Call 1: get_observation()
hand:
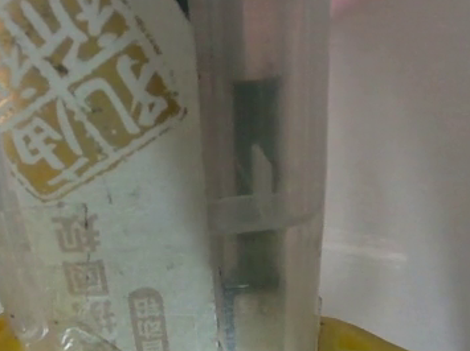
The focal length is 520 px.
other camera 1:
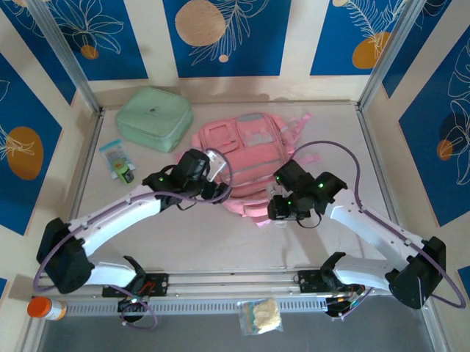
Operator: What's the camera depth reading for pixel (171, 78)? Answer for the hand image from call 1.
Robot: ~6 centimeters
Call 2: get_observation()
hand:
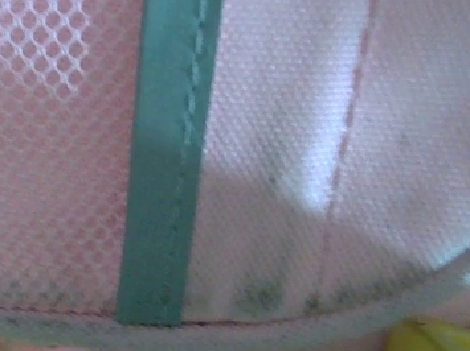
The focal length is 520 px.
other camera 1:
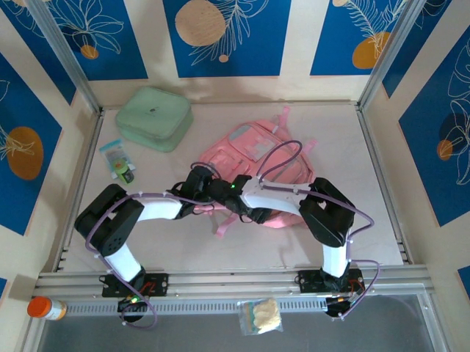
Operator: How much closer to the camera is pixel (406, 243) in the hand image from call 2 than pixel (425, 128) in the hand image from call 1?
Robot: 12 centimeters
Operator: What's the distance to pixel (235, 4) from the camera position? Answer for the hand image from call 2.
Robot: ~7 centimeters
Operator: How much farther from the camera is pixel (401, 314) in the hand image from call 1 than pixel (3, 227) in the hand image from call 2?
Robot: 16 centimeters
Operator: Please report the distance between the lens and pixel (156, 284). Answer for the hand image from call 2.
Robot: ~8 centimeters
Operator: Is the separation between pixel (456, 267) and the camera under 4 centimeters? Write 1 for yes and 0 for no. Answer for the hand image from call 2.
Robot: 0
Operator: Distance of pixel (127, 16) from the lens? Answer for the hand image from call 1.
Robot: ~6 centimeters
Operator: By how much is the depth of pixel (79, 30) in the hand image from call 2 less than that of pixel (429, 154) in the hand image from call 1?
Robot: 14 centimeters
